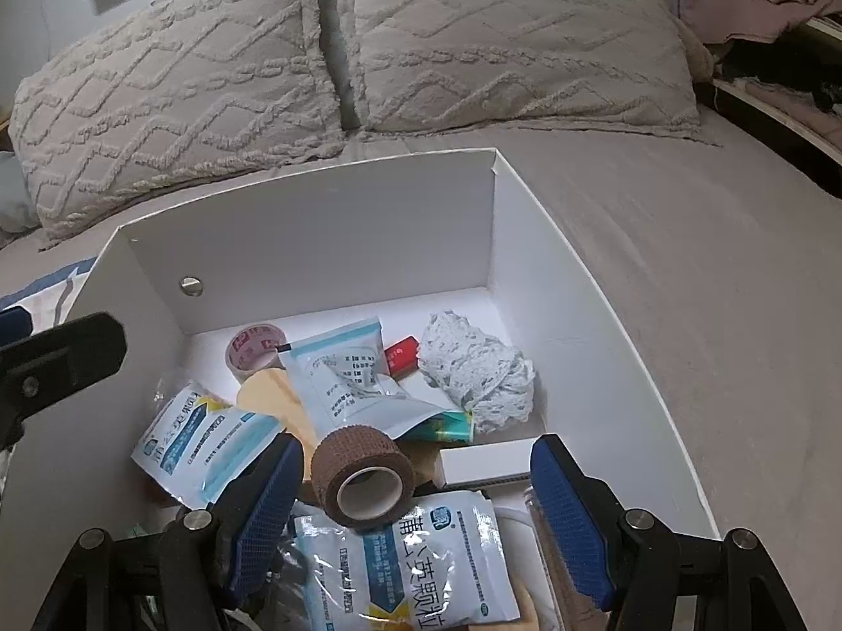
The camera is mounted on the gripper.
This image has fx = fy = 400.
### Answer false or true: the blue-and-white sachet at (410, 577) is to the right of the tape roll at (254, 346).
true

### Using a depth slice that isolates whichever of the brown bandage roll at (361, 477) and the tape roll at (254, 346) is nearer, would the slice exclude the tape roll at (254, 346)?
yes

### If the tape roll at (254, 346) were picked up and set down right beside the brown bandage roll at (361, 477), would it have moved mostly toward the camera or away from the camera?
toward the camera

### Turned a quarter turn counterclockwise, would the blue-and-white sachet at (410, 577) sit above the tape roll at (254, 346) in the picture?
yes

